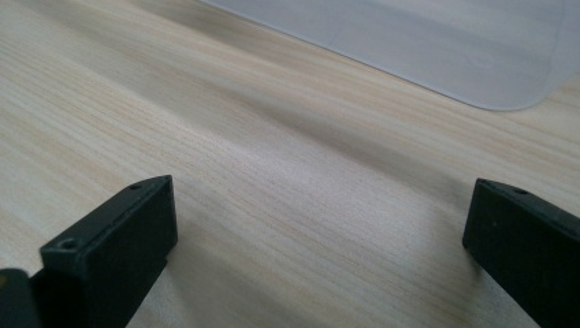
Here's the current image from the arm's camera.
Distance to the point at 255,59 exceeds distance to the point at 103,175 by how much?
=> 0.026 metres
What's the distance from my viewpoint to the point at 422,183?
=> 0.106 metres
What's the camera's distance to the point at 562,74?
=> 0.129 metres
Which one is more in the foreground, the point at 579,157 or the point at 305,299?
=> the point at 305,299
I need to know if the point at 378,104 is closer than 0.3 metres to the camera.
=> yes
